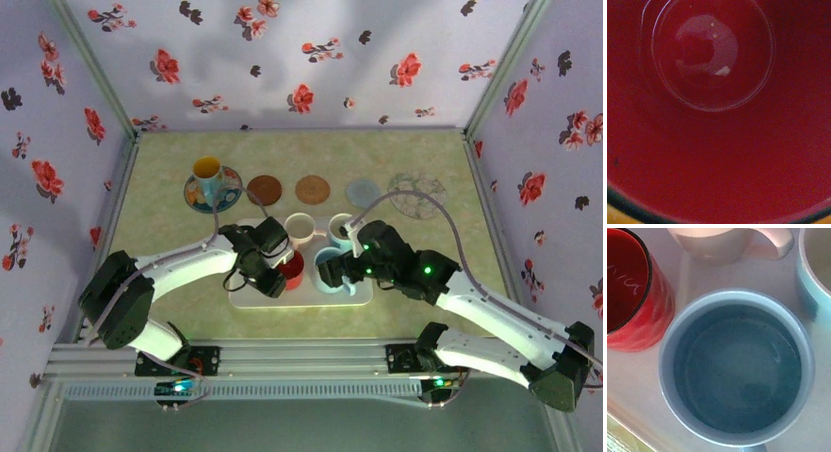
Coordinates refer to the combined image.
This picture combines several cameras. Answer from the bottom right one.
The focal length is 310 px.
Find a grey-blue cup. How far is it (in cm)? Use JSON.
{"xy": [734, 370], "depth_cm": 25.3}
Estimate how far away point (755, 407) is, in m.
0.240
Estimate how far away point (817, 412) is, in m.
0.232
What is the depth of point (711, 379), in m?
0.256
